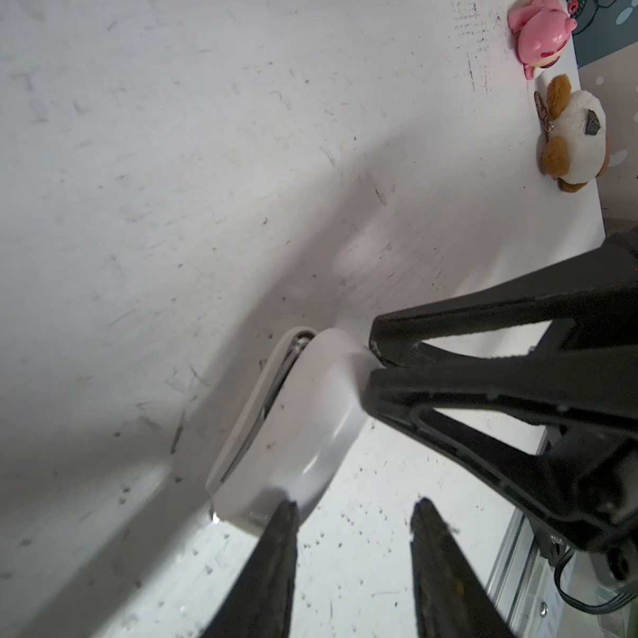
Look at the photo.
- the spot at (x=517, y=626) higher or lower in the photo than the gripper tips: lower
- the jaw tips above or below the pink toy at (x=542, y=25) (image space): below
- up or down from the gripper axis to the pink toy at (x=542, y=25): up
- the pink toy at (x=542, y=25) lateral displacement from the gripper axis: 14.1 cm right
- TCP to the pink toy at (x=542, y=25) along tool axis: 25.6 cm
